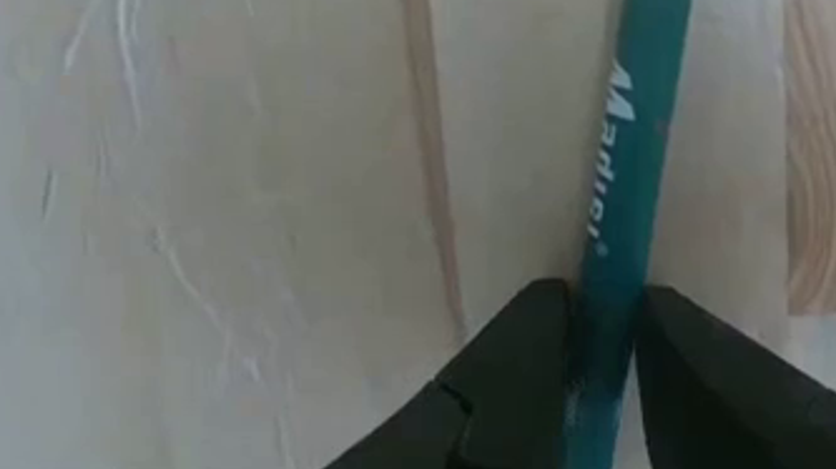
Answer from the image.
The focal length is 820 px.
**Question:** Are my finger tips less than 2 centimetres off from the teal crayon at (641, 89)? Yes or no?
**Answer:** no

